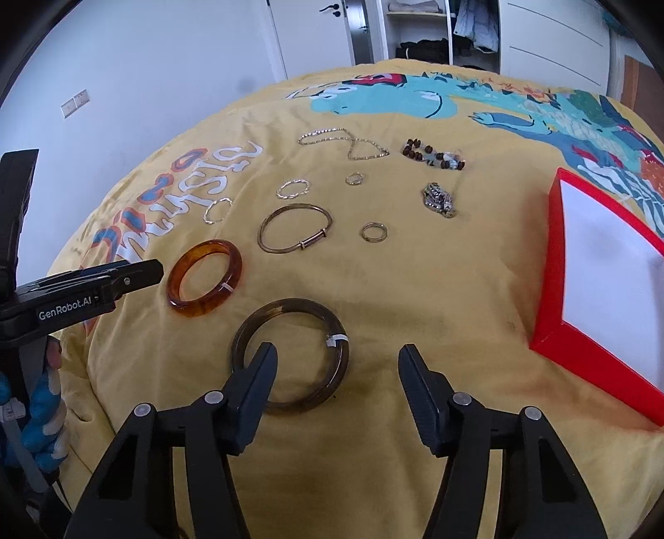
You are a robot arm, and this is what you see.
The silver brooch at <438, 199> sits 22.1 centimetres from the camera.
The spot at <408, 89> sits 47.6 centimetres from the camera.
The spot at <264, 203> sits 25.8 centimetres from the camera.
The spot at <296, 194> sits 25.9 centimetres from the camera.
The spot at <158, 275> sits 15.2 centimetres from the camera.
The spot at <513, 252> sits 16.9 centimetres from the camera.
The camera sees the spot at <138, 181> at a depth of 43.0 centimetres.
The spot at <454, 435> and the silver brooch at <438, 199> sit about 21.1 centimetres from each other.
